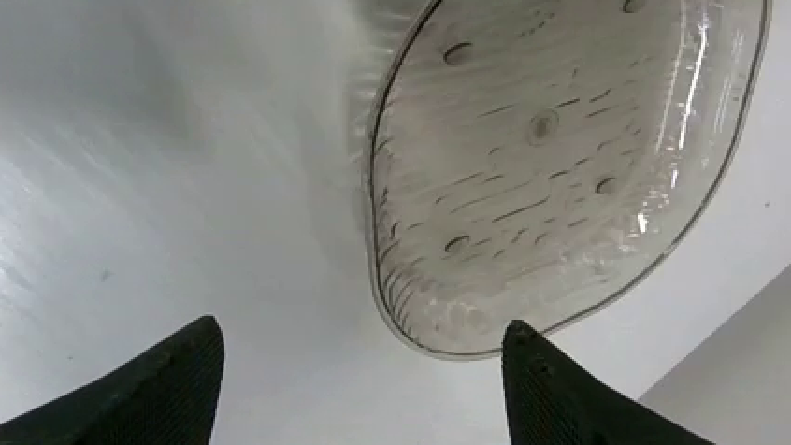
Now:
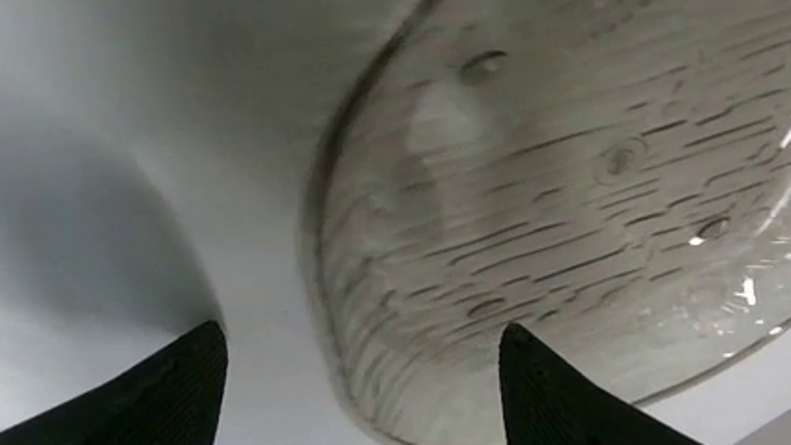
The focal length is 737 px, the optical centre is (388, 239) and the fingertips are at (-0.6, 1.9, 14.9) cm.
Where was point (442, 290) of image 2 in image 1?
[428, 226]
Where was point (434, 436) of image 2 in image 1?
[429, 341]
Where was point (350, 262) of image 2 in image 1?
[379, 194]
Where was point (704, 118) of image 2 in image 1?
[593, 97]
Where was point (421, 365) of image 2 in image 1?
[414, 289]
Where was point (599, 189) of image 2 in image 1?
[529, 149]
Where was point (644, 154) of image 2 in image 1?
[556, 122]
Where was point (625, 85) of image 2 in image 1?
[542, 71]
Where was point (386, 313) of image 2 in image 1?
[392, 242]
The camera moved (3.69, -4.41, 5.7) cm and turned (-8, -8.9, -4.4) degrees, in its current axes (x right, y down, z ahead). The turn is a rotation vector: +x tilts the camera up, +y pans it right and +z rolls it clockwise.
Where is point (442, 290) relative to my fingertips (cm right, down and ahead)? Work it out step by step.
Match in image 1: (428, 226)
Lens distortion: small
Corrected for the turn = (428, 226) rotated by (8, 8.9, 4.4) degrees = (551, 128)
Parallax in y = 128 - 290 = -162 px
Pixels from centre = 128 - 239 = -111 px
Depth = (focal length * move down - pixels from centre * move ahead) / parallax = (737 * (-4.41) - (-111) * 5.7) / (-162) = (-3250.17 - (-632.7)) / (-162) = -2617.47 / (-162) = 16.2 cm
Right of the camera = (x - centre x) * depth / focal length = (442 - 388) * 16.2 / 737 = 1.2 cm
Down from the camera = (y - centre y) * depth / focal length = (290 - 239) * 16.2 / 737 = 1.1 cm
Offset = (right, down, depth) - fingertips = (1.2, 1.1, 16.2) - (-0.6, 1.9, 14.9) = (1.8, -0.8, 1.3) cm
Would the fingertips close on that exact spot? maybe
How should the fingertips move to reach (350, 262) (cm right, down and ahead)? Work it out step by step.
Match in image 1: (379, 194)
Lens distortion: small
Corrected for the turn = (379, 194) rotated by (8, 8.9, 4.4) degrees = (503, 92)
Parallax in y = 92 - 262 = -170 px
Pixels from centre = 92 - 239 = -147 px
Depth = (focal length * move down - pixels from centre * move ahead) / parallax = (737 * (-4.41) - (-147) * 5.7) / (-170) = (-3250.17 - (-837.9)) / (-170) = -2412.27 / (-170) = 14.2 cm
Right of the camera = (x - centre x) * depth / focal length = (350 - 388) * 14.2 / 737 = -0.7 cm
Down from the camera = (y - centre y) * depth / focal length = (262 - 239) * 14.2 / 737 = 0.4 cm
Offset = (right, down, depth) - fingertips = (-0.7, 0.4, 14.2) - (-0.6, 1.9, 14.9) = (-0.1, -1.5, -0.7) cm
Would the fingertips close on that exact spot? maybe
